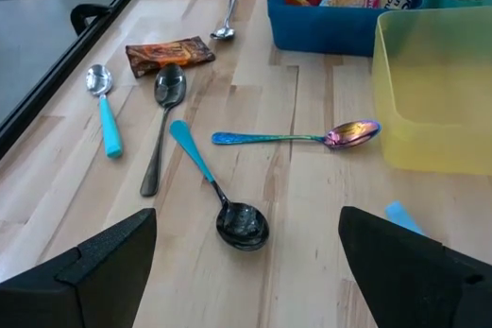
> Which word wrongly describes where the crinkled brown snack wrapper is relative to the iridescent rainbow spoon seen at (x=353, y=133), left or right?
right
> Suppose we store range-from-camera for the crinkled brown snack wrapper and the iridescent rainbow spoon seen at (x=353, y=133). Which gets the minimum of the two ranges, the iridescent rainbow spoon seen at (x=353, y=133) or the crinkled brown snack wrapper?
the iridescent rainbow spoon
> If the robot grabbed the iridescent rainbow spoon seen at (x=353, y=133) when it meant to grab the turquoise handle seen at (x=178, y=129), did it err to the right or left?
right
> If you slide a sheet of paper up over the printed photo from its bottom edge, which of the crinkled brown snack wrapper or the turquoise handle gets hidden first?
the turquoise handle
